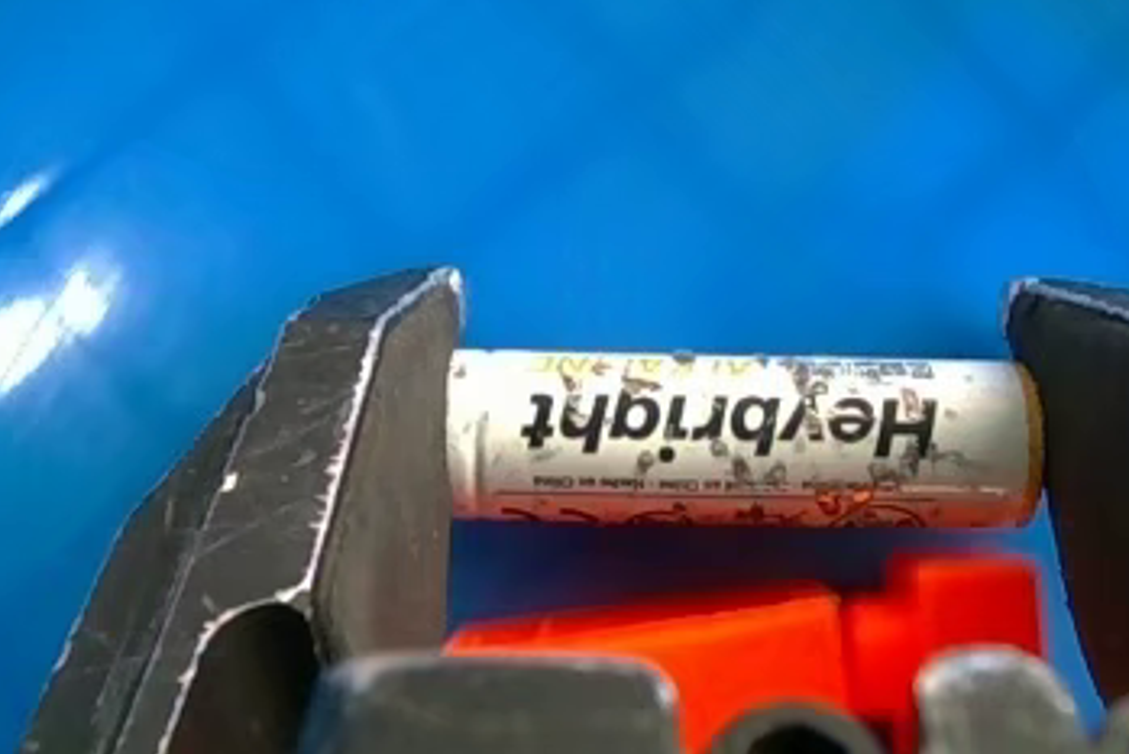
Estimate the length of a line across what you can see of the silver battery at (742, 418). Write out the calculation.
Physical size: about 1.3 cm
Endpoints: (741, 521), (743, 356)
Size in the image = sqrt((743 - 741)^2 + (521 - 356)^2) = 165 px
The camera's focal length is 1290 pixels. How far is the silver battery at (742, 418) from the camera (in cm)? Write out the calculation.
Distance from the camera = focal length * physical size / size in the image = 1290 * 1.3 / 165 = 10.2 cm
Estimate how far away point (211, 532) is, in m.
0.067
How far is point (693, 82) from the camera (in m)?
0.114
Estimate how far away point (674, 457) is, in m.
0.101
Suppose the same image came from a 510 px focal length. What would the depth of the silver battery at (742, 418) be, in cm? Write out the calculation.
Distance from the camera = focal length * physical size / size in the image = 510 * 1.3 / 165 = 4.0 cm
